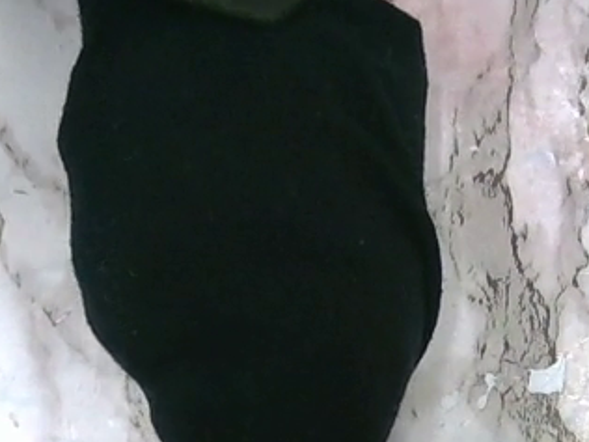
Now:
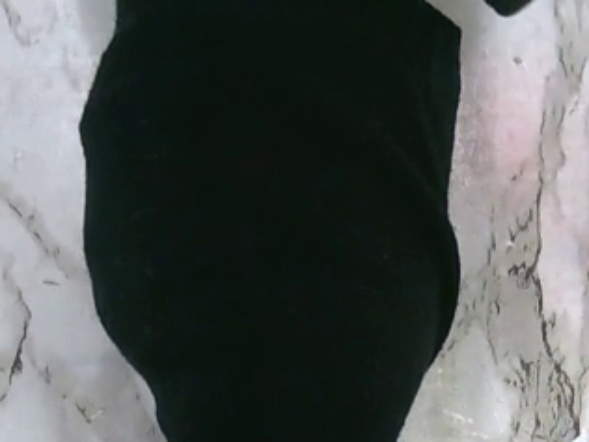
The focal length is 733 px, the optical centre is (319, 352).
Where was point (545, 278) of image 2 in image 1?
[515, 186]
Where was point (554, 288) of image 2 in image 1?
[526, 197]
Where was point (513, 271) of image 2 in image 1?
[479, 178]
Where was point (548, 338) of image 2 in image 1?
[520, 252]
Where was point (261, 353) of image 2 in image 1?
moved
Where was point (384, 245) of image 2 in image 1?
moved
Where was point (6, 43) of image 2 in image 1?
out of view
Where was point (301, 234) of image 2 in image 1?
moved
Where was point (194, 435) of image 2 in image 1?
on the gripper
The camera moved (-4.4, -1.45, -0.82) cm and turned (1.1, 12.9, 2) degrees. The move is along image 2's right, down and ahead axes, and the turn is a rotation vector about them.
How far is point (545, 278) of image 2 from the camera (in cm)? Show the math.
Same point in image 1: (515, 186)
Lens distortion: small
With the camera's turn undone = (515, 186) rotated by (-1.1, -12.9, -2) degrees = (340, 202)
Disparity in x = 340 - 545 = -205 px
Pixels from centre = 340 - 319 = 21 px
Depth = (focal length × move right - pixels from centre × move ahead) / disparity = (733 × (-4.4) - 21 × (-0.82)) / (-205) = (-3225.2 - (-17.22)) / (-205) = -3207.98 / (-205) = 15.6 cm
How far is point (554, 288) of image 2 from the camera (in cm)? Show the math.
Same point in image 1: (526, 197)
Lens distortion: small
With the camera's turn undone = (526, 197) rotated by (-1.1, -12.9, -2) degrees = (350, 213)
Disparity in x = 350 - 554 = -204 px
Pixels from centre = 350 - 319 = 31 px
Depth = (focal length × move right - pixels from centre × move ahead) / disparity = (733 × (-4.4) - 31 × (-0.82)) / (-204) = (-3225.2 - (-25.42)) / (-204) = -3199.78 / (-204) = 15.7 cm
